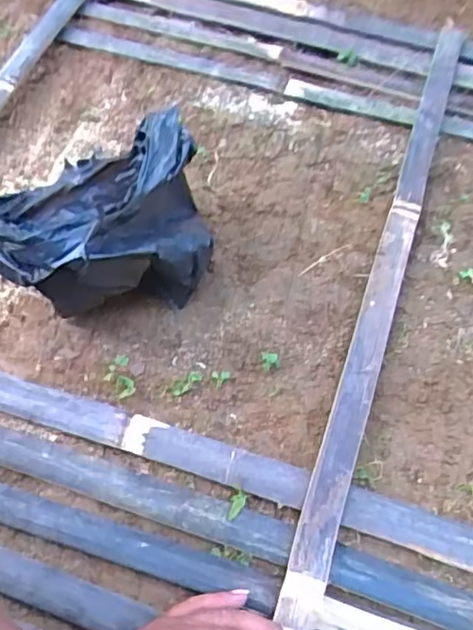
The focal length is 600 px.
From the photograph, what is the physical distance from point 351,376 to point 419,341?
0.312 feet

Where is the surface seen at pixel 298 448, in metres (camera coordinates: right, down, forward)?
(0.053, 0.117, 0.511)

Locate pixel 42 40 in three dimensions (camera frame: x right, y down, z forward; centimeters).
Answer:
(-23.7, -32.8, 76.4)

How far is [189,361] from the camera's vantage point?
0.551 metres

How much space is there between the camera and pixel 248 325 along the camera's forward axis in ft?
1.885

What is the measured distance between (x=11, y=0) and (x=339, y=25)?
1.447 ft

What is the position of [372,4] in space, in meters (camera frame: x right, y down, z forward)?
(0.176, -0.402, 0.870)

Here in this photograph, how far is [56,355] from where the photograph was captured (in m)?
0.541

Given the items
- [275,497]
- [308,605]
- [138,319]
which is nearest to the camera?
[308,605]

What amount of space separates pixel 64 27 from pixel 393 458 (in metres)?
0.653

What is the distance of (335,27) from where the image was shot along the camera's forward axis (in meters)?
0.816

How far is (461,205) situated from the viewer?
67.6cm

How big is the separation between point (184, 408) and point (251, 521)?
0.401 ft

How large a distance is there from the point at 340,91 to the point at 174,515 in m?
0.541

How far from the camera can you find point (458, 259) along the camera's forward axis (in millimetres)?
636

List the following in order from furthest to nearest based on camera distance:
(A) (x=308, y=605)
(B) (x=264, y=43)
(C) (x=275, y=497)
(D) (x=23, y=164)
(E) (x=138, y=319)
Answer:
(B) (x=264, y=43) > (D) (x=23, y=164) > (E) (x=138, y=319) > (C) (x=275, y=497) > (A) (x=308, y=605)

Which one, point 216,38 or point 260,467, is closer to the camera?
point 260,467

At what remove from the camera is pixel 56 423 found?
48.9 cm

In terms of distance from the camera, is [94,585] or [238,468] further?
[238,468]

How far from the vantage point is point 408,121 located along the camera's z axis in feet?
2.395

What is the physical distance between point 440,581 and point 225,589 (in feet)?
0.531

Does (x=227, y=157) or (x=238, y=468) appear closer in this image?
(x=238, y=468)

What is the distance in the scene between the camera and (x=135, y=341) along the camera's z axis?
1.830 feet
